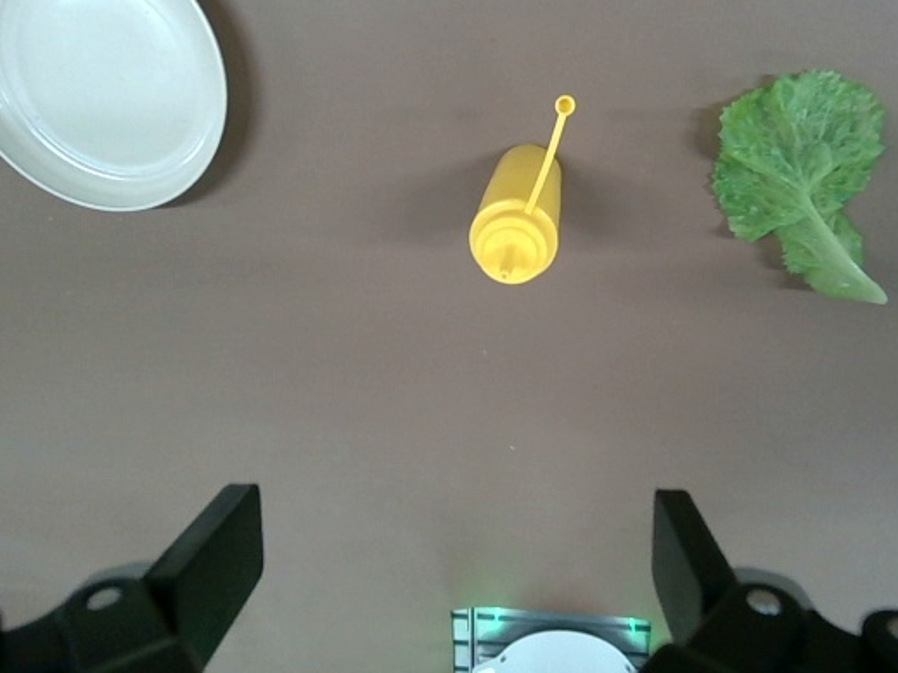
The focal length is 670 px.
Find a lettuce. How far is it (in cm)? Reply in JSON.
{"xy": [801, 146], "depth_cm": 44.3}
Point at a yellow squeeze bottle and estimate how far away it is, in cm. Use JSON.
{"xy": [513, 232], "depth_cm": 34.3}
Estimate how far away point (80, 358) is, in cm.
58.0
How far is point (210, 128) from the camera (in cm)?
47.4
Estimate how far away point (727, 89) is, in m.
0.45
